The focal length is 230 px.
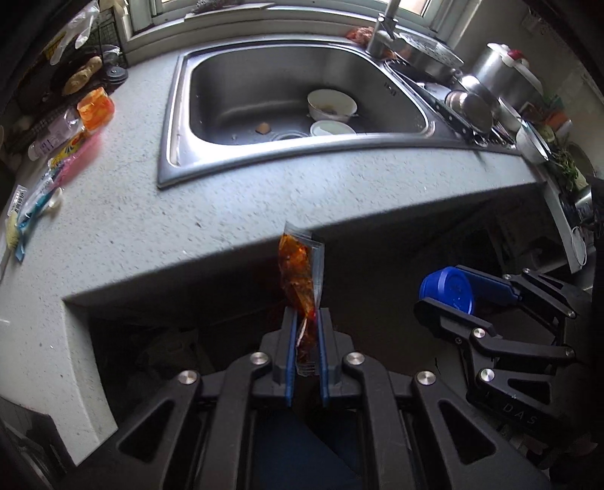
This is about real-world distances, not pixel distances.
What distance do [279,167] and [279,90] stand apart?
1.330 ft

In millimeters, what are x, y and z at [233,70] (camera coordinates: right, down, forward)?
(-160, -409, 373)

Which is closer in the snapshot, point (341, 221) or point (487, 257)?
point (341, 221)

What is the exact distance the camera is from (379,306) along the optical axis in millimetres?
949

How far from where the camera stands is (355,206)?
0.224 metres

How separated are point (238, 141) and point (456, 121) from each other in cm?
46.1

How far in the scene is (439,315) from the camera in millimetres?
108

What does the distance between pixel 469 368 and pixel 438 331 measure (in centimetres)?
3.2

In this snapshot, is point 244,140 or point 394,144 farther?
point 244,140

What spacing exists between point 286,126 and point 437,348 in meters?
1.119

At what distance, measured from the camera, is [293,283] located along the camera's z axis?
0.115 m

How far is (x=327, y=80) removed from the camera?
46.9 centimetres

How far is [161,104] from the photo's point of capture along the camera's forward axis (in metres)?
0.242

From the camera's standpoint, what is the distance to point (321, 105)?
1.662ft

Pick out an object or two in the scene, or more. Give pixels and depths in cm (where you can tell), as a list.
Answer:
- orange jelly cup (95, 107)
- clear sauce packet (298, 275)
- steel sink (295, 94): 49.6 cm
- speckled grey counter (151, 219): 18.9 cm

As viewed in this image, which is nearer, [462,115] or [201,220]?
[201,220]

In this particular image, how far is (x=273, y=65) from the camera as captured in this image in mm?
396

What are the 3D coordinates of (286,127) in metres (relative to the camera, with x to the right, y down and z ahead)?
(-0.046, -0.308, 0.502)
